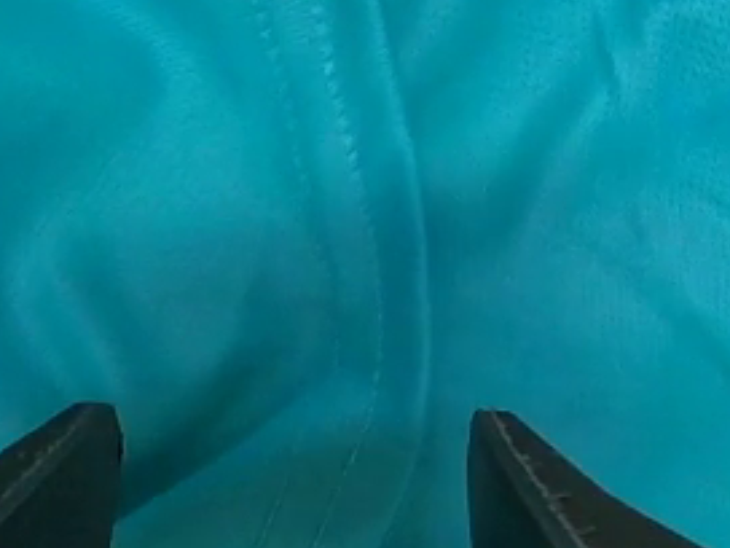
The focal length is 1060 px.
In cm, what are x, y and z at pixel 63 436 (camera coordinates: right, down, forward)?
(-3.7, 2.0, 12.8)

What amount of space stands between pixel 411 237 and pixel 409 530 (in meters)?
0.051

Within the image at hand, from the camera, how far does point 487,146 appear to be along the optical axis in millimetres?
168

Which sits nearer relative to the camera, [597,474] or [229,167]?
[229,167]

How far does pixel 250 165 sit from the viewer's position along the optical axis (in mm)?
163

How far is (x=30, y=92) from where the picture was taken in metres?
0.158

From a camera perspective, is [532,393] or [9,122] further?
[532,393]

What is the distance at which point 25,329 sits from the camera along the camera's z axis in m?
0.165

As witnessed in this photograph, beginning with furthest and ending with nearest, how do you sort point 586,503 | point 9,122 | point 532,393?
1. point 532,393
2. point 9,122
3. point 586,503

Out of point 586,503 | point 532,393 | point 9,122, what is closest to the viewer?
point 586,503

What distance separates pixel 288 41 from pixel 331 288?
3.9 centimetres

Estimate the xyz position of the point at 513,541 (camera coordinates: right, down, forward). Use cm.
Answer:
(1.6, 2.9, 11.3)

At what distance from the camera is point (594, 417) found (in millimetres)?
180

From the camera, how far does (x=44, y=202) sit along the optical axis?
0.161 meters

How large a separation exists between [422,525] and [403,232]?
51 mm

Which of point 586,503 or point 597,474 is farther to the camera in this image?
point 597,474

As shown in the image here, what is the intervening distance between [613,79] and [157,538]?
0.348 feet

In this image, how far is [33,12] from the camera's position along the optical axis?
0.512ft

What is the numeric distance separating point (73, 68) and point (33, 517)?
76 mm

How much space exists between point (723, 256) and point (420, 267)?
0.050m

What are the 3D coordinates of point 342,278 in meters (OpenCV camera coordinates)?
(-0.004, 0.001, 0.168)

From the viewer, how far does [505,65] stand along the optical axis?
165mm

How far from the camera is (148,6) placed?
0.516 feet
